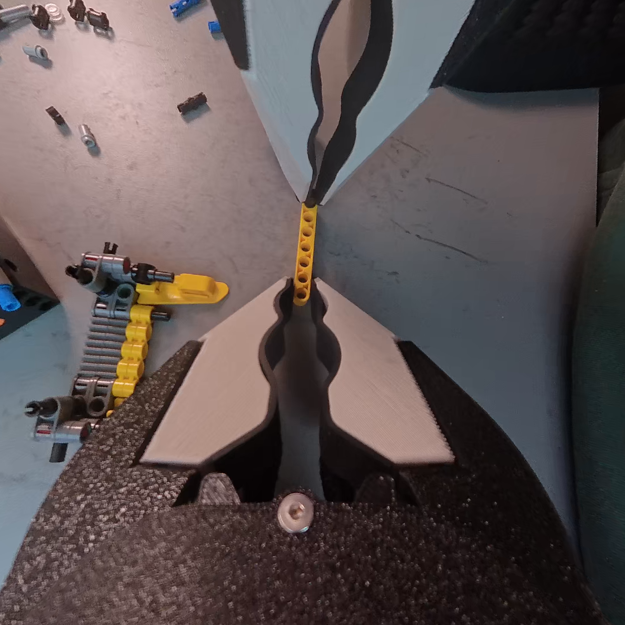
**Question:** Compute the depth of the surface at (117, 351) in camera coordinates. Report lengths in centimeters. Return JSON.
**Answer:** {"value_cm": 12.9}

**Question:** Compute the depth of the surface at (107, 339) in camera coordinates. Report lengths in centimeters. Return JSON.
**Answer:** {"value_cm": 13.1}

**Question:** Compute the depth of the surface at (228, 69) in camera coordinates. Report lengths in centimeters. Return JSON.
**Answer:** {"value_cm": 17.9}

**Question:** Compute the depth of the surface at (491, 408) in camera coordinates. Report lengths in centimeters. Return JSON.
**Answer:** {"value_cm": 15.5}

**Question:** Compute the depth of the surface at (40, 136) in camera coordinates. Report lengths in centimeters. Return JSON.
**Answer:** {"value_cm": 15.3}

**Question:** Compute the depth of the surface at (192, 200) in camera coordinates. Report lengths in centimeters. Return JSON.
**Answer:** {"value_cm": 15.8}

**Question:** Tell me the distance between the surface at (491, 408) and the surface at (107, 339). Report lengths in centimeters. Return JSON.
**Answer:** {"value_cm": 18.0}

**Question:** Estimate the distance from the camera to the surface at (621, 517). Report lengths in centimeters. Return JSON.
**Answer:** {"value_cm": 12.8}

